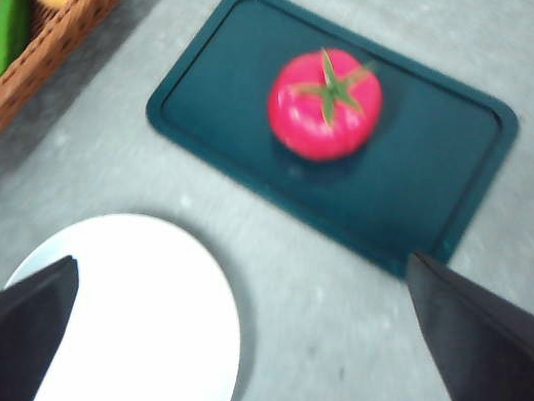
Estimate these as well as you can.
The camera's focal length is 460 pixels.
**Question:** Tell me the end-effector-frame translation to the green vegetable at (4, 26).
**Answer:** 0.200 metres left; 0.033 metres up; 0.299 metres forward

